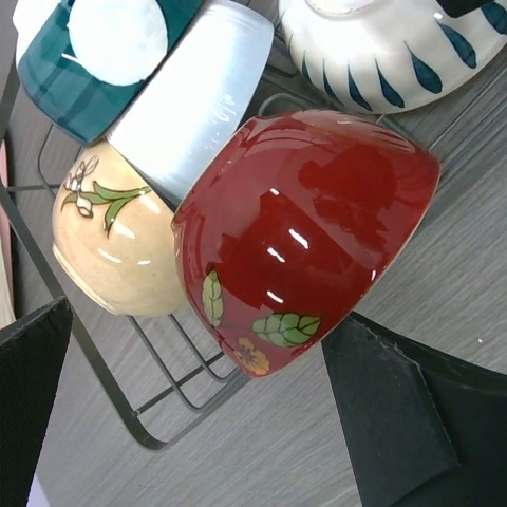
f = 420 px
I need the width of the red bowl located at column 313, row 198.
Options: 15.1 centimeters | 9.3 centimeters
9.3 centimeters
